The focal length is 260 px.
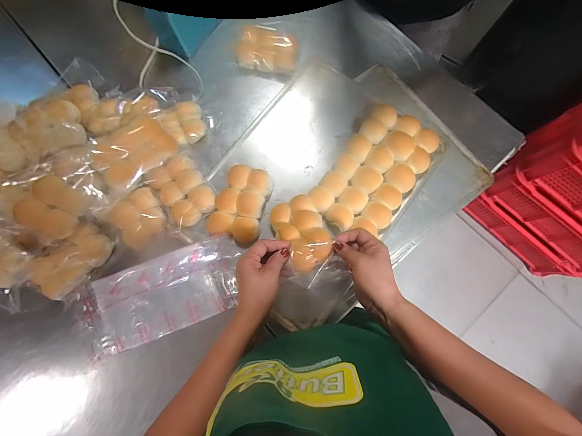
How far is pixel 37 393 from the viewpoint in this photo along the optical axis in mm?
445

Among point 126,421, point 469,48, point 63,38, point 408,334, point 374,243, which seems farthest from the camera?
point 469,48

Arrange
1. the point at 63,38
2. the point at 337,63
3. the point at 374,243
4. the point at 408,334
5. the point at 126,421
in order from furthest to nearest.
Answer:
the point at 63,38 → the point at 337,63 → the point at 126,421 → the point at 374,243 → the point at 408,334

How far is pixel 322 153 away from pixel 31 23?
784 millimetres

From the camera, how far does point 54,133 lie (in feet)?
1.504

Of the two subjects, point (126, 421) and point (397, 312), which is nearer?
point (397, 312)

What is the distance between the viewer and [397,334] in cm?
32.8

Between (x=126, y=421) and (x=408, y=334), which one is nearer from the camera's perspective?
(x=408, y=334)

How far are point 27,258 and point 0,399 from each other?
239 mm

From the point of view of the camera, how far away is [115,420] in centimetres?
42.6

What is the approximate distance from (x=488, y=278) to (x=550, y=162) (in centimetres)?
55.0

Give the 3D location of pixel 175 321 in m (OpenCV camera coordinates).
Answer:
(-0.195, 0.174, 0.447)

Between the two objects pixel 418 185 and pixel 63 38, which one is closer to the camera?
pixel 418 185

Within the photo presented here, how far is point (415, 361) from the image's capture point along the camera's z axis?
0.312m

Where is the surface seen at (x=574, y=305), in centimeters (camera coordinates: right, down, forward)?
(115.1, 35.7, 107.7)

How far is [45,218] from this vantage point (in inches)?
17.19

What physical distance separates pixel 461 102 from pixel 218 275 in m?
0.584

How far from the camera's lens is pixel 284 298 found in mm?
473

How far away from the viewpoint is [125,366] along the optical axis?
44.8 centimetres

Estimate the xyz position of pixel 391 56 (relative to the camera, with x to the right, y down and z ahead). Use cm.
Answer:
(20.8, -33.6, 55.0)

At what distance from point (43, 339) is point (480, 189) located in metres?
0.827

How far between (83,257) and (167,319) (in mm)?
177

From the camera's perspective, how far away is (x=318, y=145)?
516mm
